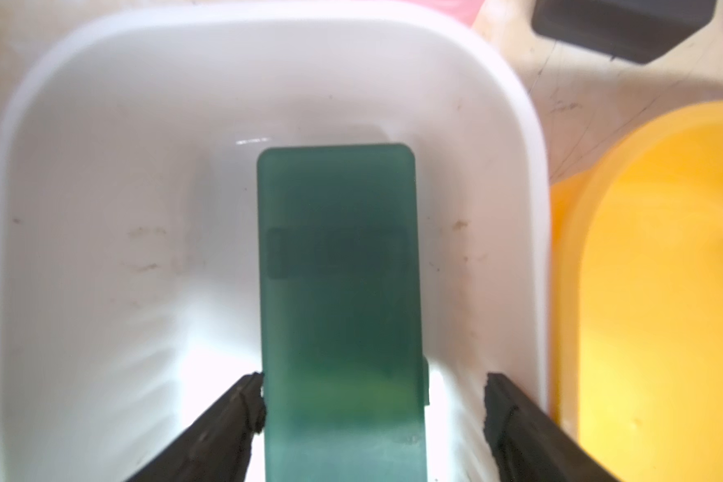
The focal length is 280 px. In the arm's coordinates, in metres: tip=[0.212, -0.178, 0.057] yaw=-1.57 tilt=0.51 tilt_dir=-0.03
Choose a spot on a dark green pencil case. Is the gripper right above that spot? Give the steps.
Dark green pencil case: pixel (339, 266)
Spot straight below the gripper: (370, 373)
Offset right in the picture ≈ -0.012 m
Offset up in the picture ≈ 0.039 m
Picture right, in the arm's axes = (cos(yaw), sin(yaw)) = (cos(-1.57), sin(-1.57)) = (0.001, -1.000)
Picture up, in the arm's axes = (-sin(yaw), cos(yaw)) = (1.000, 0.001)
Move = offset right × picture right + offset up × picture up = -0.012 × (0.001, -1.000) + 0.039 × (1.000, 0.001) = (0.039, 0.012) m
Target = tip + move = (0.212, -0.178) + (0.039, 0.012) = (0.251, -0.166) m
Distance to move = √(0.039² + 0.012²) = 0.041 m
Lined up (within 0.02 m)? 0.041 ≥ 0.02, so no
